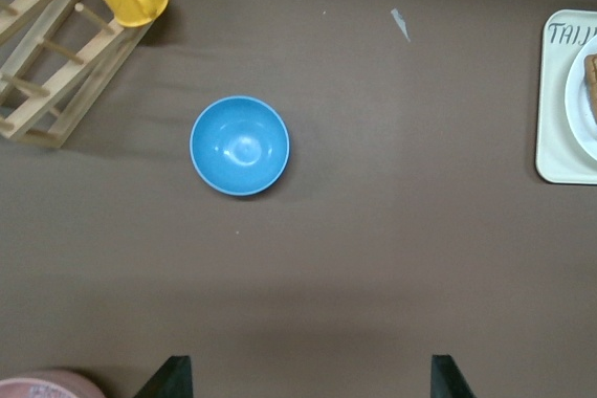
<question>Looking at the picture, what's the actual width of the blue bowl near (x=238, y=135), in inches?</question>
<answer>approximately 5.2 in</answer>
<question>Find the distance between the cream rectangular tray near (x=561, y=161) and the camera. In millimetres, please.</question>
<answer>approximately 632 mm</answer>
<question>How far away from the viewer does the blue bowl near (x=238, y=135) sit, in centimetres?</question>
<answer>approximately 58.6 cm</answer>
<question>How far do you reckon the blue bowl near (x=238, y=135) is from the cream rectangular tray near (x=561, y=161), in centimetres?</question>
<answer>approximately 49.8 cm</answer>
